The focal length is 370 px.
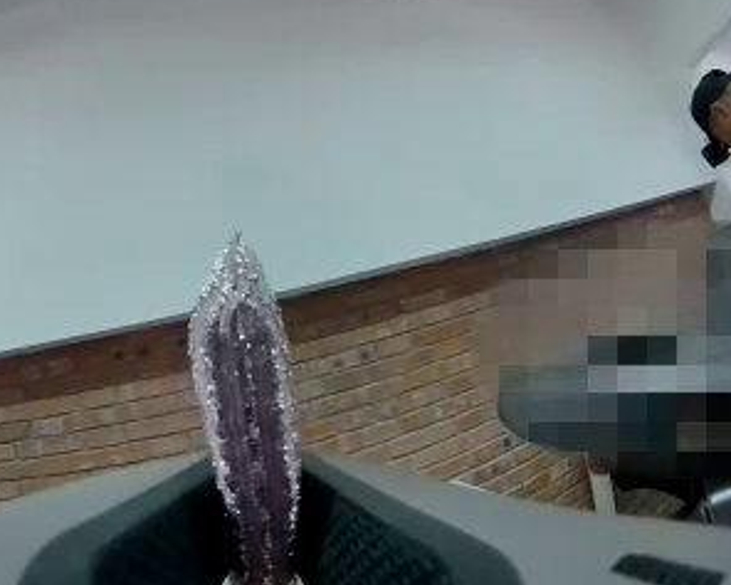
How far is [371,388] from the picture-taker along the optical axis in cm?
118.6

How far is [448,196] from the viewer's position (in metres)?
1.326

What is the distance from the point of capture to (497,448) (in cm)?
126.9

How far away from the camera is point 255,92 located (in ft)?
3.951

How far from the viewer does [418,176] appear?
1.311 meters

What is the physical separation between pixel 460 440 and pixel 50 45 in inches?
85.85

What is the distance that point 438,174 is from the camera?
1342 millimetres

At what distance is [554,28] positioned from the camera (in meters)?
2.033

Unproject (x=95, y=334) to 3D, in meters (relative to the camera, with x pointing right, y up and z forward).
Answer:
(-0.730, -0.129, 0.847)

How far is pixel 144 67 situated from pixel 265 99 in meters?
0.496

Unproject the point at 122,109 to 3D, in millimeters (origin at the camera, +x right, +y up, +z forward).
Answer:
(-811, 645, 1018)

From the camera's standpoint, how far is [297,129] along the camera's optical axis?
1.211 metres

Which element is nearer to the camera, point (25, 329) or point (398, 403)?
point (25, 329)

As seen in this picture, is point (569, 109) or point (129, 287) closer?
point (129, 287)

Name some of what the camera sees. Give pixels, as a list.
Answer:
- scrubber [245, 465]

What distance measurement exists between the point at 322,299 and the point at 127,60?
3.890 feet

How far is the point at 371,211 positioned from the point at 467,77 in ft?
2.983

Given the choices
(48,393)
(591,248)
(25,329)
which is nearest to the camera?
(25,329)
